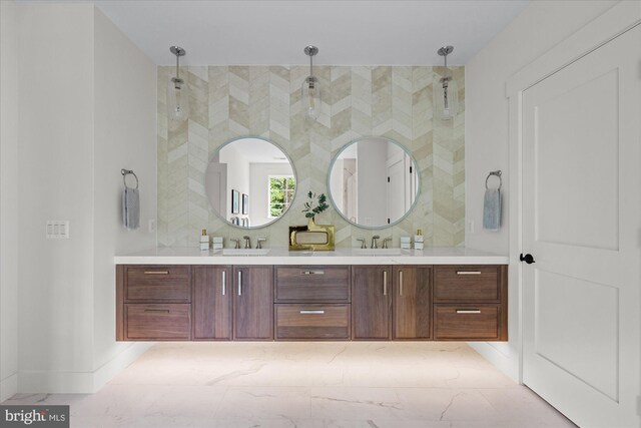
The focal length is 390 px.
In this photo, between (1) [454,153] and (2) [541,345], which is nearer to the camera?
(2) [541,345]

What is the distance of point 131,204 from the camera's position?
9.35ft

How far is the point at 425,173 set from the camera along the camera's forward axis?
3488 millimetres

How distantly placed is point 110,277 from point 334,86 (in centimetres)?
233

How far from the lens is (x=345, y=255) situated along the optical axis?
284 cm

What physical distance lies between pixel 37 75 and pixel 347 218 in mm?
2421

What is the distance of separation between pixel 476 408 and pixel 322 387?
0.95 metres

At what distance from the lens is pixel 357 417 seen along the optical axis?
2234 millimetres

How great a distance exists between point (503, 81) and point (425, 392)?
87.0 inches

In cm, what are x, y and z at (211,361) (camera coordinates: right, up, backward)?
(-84, -113, -304)

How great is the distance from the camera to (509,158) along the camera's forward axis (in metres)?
2.73

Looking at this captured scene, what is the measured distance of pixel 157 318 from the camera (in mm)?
2760

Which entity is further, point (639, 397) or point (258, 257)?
point (258, 257)

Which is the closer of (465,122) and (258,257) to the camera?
(258,257)

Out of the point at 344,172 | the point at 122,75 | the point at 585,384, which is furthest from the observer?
the point at 344,172

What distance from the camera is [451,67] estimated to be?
3.49 meters

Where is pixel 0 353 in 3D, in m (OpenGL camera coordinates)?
(-1.93, -0.84, -2.38)

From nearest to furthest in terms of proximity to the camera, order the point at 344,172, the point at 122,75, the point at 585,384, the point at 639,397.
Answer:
1. the point at 639,397
2. the point at 585,384
3. the point at 122,75
4. the point at 344,172

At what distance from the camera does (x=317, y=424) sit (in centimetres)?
217

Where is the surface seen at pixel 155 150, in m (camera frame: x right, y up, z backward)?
(-1.44, 0.55, -3.45)

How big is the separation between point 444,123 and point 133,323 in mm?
2957

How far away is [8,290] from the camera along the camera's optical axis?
2436 millimetres

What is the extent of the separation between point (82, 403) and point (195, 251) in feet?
4.06
